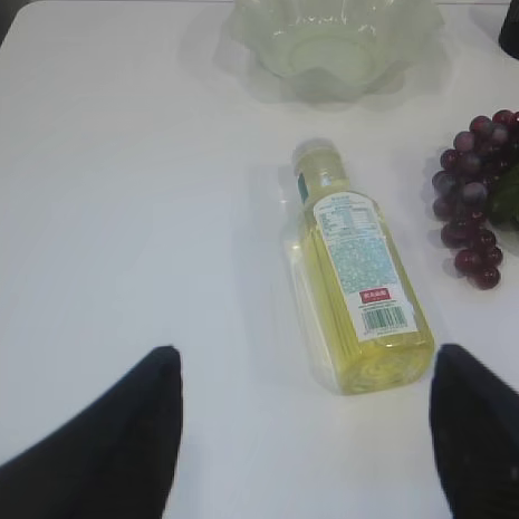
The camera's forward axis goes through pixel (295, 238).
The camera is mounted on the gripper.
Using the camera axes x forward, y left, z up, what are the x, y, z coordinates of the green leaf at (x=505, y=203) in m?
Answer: 0.435, -0.165, 0.028
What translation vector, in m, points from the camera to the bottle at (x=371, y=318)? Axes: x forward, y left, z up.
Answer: 0.331, -0.045, -0.048
